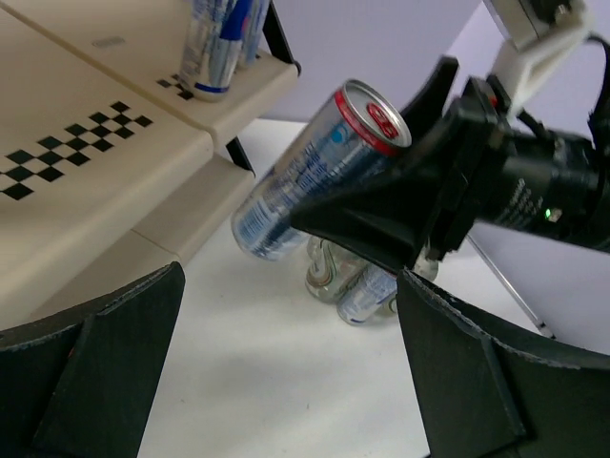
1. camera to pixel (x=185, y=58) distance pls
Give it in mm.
Depth: 360 millimetres.
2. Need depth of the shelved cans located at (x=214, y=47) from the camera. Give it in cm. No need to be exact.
Roughly 34 centimetres from the viewpoint.
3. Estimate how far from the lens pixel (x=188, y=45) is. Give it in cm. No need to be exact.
It's 35 centimetres away.
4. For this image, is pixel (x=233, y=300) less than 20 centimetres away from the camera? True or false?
false
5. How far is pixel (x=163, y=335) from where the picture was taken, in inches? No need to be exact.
5 inches, roughly.
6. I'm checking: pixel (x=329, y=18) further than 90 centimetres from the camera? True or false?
false
